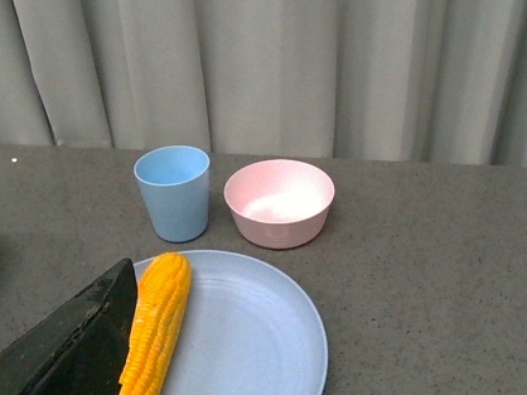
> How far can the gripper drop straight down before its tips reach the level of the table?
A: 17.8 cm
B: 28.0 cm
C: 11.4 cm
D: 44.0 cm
B
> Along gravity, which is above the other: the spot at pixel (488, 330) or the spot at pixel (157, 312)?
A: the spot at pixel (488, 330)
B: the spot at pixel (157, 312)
B
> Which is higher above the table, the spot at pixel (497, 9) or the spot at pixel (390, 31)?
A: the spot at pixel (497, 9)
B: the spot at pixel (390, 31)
A
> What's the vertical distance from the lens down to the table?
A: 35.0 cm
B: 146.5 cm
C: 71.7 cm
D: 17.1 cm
A
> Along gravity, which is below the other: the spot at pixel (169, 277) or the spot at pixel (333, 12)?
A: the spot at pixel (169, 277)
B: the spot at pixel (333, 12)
A
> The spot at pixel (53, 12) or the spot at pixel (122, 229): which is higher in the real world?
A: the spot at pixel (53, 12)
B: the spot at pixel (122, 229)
A
